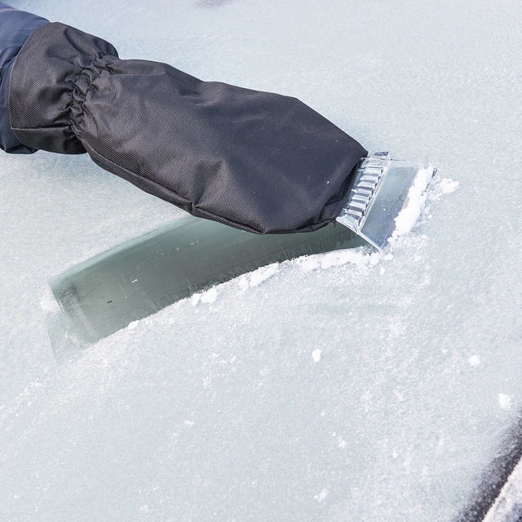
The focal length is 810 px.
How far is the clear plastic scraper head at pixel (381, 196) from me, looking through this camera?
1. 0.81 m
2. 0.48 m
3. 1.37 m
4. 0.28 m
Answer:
1. 0.81 m
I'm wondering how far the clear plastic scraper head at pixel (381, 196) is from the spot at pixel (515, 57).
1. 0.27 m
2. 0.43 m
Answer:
1. 0.27 m
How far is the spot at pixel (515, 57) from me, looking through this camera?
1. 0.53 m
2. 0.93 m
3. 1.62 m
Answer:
2. 0.93 m
